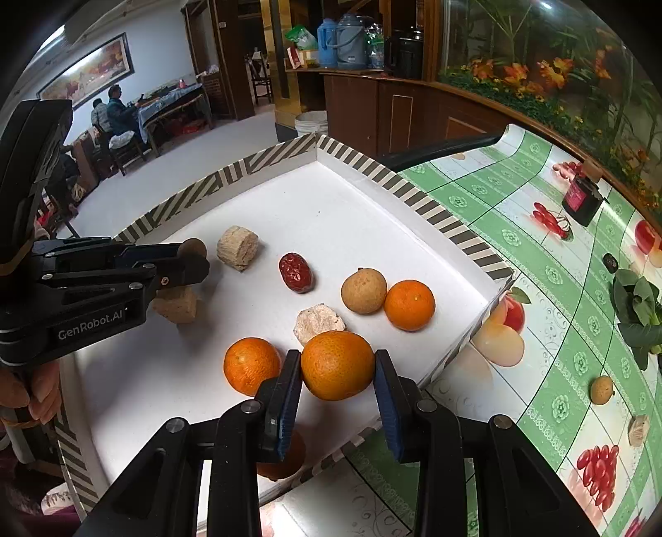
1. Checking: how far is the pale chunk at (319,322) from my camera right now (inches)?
5.6 in.
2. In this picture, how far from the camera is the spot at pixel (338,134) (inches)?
53.4 in.
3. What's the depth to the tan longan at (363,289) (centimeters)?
14.5 cm, roughly.
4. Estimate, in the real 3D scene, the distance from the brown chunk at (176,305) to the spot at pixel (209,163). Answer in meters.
My estimate is 2.435 m.
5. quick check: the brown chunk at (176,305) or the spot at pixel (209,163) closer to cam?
The closer one is the brown chunk at (176,305).
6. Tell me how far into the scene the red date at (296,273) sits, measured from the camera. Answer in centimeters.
Approximately 16.1 cm.
